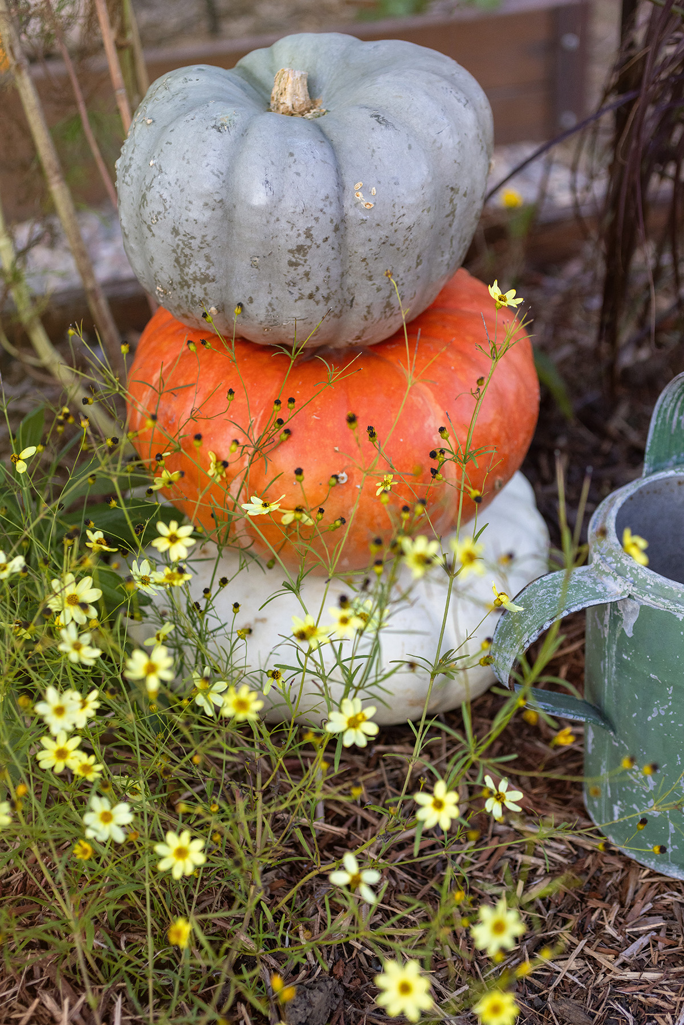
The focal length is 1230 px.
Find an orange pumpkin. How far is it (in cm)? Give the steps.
Location: (332, 430)
Edge pixels: (135, 445), (536, 411)
Size in the image = sqrt((536 - 135)**2 + (445 - 411)**2) = 402 px
True size ~ 28.7 cm
Distance = focal length * true size / size in the image = 1230 * 28.7 / 402 = 87.8 cm
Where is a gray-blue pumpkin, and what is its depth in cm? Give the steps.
Location: (305, 188)
Edge pixels: (123, 230), (489, 142)
Size in the image = sqrt((489 - 123)**2 + (230 - 142)**2) = 376 px
True size ~ 25.7 cm
Distance = focal length * true size / size in the image = 1230 * 25.7 / 376 = 84.1 cm
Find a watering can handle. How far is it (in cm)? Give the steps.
Location: (538, 619)
Edge pixels: (536, 707), (563, 572)
Size in the image = sqrt((563 - 536)**2 + (707 - 572)**2) = 138 px
True size ~ 8.4 cm
Distance = focal length * true size / size in the image = 1230 * 8.4 / 138 = 74.9 cm
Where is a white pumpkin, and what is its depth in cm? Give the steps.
Location: (392, 639)
Edge pixels: (133, 635), (546, 571)
Size in the image = sqrt((546 - 133)**2 + (635 - 571)**2) = 418 px
True size ~ 31.0 cm
Distance = focal length * true size / size in the image = 1230 * 31.0 / 418 = 91.2 cm
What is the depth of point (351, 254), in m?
0.839
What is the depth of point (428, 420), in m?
0.877
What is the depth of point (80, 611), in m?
0.702
